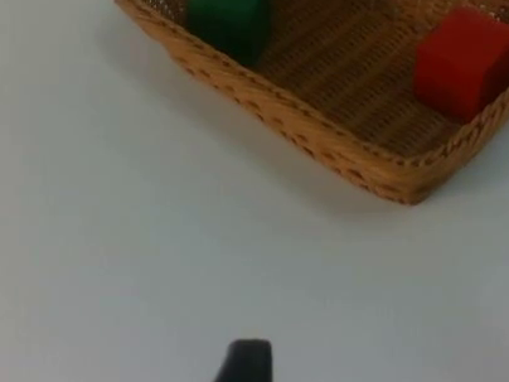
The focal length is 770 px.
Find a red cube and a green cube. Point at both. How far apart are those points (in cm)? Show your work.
Red cube: pixel (469, 57), depth ~ 48.8 cm
Green cube: pixel (228, 1), depth ~ 53.7 cm
Difference in the image plane ~ 16.1 cm
Depth difference = 53.7 - 48.8 = 4.9 cm
Total distance = sqrt(difference in the image plane**2 + depth difference**2) = sqrt(16.1**2 + 4.9**2) = 16.8 cm
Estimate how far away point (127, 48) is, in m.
0.609
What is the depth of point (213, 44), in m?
0.559
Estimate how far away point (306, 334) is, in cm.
44.0
